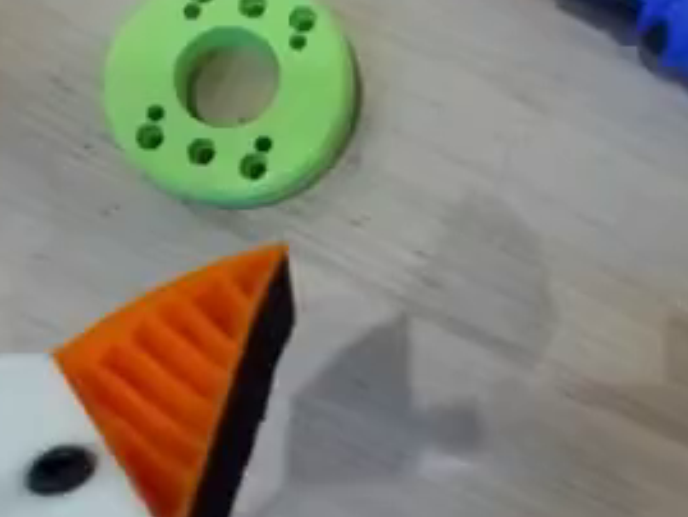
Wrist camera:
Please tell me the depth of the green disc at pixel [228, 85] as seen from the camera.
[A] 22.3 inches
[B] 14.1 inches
B
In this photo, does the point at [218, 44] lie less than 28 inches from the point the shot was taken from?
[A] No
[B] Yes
B
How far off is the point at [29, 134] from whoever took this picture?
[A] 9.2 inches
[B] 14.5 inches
B
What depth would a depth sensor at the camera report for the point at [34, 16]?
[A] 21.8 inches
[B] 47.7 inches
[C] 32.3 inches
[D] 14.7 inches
D
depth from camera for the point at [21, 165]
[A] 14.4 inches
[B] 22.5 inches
A
